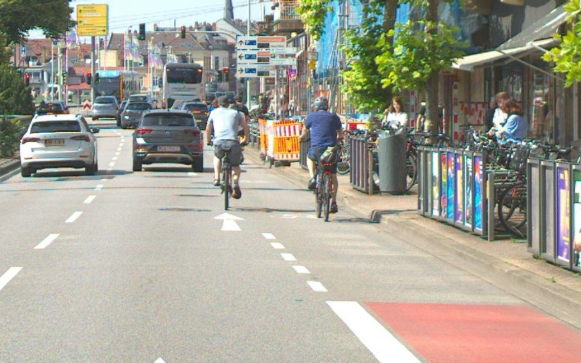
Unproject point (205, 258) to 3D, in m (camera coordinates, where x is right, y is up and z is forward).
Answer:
(-0.92, -0.83, 23.66)

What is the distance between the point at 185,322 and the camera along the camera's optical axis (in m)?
16.4

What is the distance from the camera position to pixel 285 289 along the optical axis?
19.6 meters

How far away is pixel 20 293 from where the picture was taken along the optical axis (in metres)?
19.0

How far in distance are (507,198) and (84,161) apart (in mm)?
27572

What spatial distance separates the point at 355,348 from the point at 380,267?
7863mm

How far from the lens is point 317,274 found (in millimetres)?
21606

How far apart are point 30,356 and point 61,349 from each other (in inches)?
17.5

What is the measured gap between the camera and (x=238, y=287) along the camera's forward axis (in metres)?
19.8

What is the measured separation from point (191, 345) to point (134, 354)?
735 millimetres

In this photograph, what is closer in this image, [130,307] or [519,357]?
[519,357]

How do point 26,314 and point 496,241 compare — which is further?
point 496,241

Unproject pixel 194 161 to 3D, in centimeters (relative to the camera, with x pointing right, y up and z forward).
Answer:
(-236, 50, 5387)

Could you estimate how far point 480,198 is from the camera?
2654 cm

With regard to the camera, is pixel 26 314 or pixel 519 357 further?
pixel 26 314

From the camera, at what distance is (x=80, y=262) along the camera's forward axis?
75.0ft

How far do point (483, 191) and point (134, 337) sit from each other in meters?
11.4

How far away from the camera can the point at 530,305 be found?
18640 millimetres

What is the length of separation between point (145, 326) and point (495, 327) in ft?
8.84

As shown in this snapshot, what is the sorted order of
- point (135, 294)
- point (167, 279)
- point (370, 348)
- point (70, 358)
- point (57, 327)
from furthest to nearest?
point (167, 279) → point (135, 294) → point (57, 327) → point (370, 348) → point (70, 358)

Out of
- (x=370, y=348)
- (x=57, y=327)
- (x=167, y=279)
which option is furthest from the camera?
(x=167, y=279)

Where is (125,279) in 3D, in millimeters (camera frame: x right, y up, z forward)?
(-1551, -911, 20541)

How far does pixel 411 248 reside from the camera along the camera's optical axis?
87.8 ft
